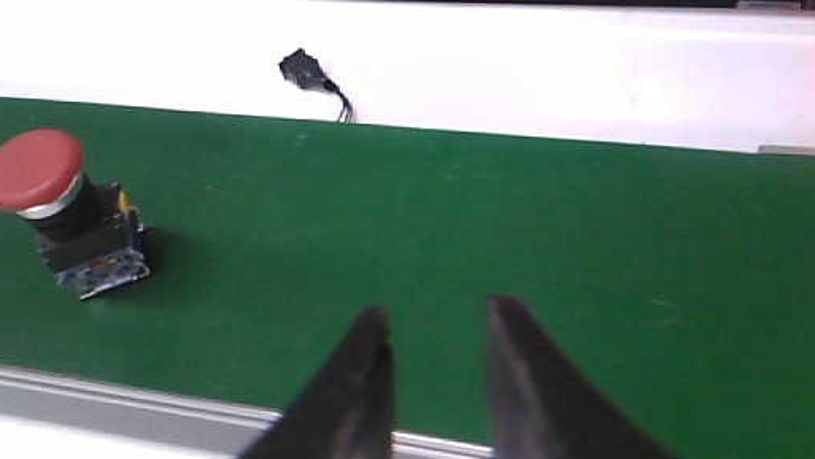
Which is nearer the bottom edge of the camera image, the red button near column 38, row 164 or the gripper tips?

The gripper tips.

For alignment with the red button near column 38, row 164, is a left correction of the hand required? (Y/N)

Y.

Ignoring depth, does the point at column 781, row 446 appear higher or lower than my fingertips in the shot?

Lower.

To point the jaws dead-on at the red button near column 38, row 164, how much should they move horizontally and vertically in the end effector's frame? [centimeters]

15.1 cm left / 3.9 cm down.

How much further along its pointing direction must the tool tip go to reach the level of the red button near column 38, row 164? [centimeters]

17.5 cm.

